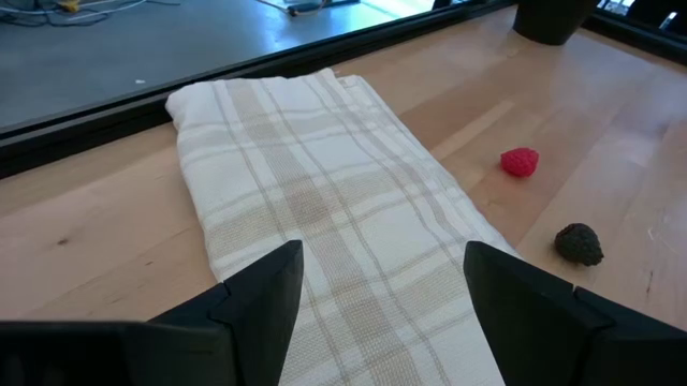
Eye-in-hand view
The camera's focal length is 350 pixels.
The sideways correction needed to align the end effector with the red raspberry is 5 inches right.
To be level with the cloth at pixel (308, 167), the gripper must still advance 5 inches.
For alignment with the cloth, the direction of travel is left.
Counting only the direction the gripper points, the red raspberry is ahead of the jaw tips by 7 inches.
